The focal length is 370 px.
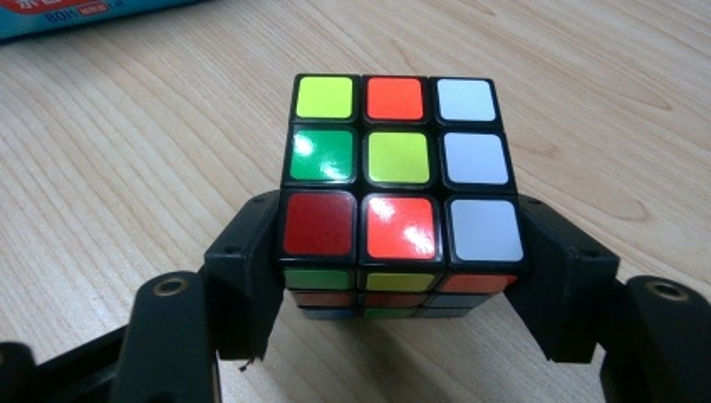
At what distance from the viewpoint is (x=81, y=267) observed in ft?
0.435

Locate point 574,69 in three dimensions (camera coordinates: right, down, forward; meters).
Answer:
(0.111, -0.066, 0.182)

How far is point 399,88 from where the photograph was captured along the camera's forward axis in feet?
0.281

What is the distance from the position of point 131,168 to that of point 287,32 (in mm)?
104

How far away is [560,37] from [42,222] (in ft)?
0.841

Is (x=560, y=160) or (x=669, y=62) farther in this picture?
(x=669, y=62)

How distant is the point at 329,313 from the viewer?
10.5 cm

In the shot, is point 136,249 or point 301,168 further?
point 136,249

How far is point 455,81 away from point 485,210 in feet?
0.110

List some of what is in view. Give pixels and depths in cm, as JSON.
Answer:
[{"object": "cube", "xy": [398, 160], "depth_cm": 7.7}]

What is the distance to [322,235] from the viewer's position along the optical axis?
2.74 inches

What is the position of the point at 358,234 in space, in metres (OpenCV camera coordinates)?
(0.001, 0.006, 0.070)

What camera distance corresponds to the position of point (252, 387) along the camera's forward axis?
0.377ft

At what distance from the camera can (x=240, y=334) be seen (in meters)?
0.067

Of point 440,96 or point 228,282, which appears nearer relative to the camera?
point 228,282

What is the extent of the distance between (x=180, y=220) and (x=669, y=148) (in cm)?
21.0

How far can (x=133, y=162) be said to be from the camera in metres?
0.154

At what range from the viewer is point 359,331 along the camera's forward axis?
0.404 ft
